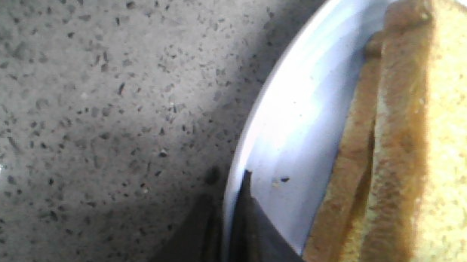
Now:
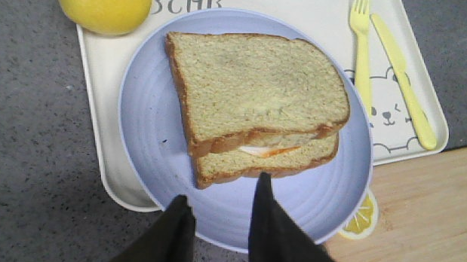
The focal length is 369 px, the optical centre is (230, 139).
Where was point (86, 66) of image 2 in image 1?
out of view
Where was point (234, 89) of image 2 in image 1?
out of view
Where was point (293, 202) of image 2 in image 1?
out of view
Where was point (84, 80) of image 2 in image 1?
out of view
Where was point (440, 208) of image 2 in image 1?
out of view
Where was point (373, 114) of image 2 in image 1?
out of view
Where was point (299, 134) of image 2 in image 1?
out of view
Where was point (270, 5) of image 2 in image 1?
out of view
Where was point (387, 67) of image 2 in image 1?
out of view
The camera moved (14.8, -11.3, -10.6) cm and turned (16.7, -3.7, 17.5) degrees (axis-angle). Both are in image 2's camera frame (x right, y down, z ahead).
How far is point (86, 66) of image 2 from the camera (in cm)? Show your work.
Match in image 1: out of view, so can't triangulate
Depth: about 30.4 cm
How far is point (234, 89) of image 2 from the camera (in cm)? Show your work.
Match in image 1: out of view, so can't triangulate
Depth: about 28.0 cm
